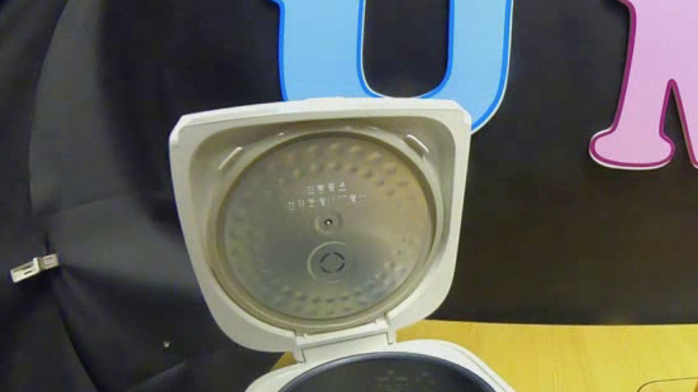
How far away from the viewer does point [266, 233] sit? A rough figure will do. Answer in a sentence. Point [266, 233] appears at a camera distance of 13 in.
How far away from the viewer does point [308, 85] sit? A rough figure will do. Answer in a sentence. Point [308, 85] appears at a camera distance of 20 in.
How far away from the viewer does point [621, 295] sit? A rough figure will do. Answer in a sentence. Point [621, 295] appears at a camera distance of 20 in.
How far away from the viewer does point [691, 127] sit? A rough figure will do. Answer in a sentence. Point [691, 127] appears at a camera distance of 15 in.
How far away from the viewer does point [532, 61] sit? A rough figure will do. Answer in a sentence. Point [532, 61] appears at a camera distance of 16 in.
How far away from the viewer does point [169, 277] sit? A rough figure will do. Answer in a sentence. Point [169, 277] appears at a camera distance of 27 in.
